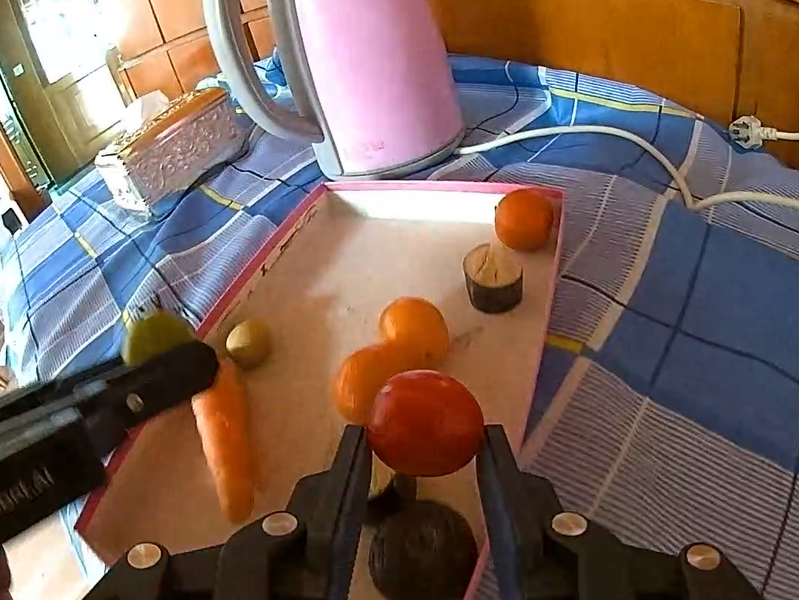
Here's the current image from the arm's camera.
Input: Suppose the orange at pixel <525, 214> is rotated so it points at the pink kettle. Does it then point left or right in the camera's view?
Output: Left
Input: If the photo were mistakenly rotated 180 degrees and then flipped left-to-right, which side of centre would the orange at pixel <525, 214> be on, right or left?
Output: Right
